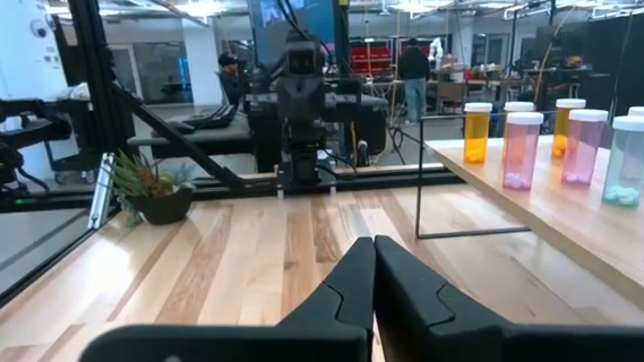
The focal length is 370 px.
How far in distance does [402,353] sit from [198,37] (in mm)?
4783

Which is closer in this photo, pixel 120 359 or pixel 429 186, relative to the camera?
pixel 120 359

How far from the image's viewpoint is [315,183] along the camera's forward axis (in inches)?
29.82

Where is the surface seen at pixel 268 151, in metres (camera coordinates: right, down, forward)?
(-0.163, -0.092, 1.153)

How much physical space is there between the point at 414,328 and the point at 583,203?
27.4 centimetres

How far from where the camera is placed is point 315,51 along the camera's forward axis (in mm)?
583

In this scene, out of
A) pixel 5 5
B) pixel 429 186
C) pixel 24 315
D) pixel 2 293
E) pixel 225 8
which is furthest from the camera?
pixel 225 8

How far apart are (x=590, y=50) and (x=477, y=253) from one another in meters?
5.25

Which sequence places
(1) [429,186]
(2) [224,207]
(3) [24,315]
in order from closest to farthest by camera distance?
(3) [24,315], (2) [224,207], (1) [429,186]

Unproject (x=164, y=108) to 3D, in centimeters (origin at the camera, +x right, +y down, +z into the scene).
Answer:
(-185.6, -86.2, 444.2)

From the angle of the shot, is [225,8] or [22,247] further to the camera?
[225,8]

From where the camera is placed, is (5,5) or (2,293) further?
(5,5)

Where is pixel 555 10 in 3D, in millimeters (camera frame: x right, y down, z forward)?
(2765, -2022, 4236)

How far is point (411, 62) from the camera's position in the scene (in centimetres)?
417.9

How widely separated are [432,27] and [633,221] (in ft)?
15.04

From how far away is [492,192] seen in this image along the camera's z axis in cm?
30.8

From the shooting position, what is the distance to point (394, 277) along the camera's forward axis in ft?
0.26

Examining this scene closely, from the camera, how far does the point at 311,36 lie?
0.63m

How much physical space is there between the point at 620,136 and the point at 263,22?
1.33 meters

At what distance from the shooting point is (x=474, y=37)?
14.210ft

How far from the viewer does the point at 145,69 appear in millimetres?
4338

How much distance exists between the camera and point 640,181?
9.76 inches

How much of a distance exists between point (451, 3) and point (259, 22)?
360.3cm
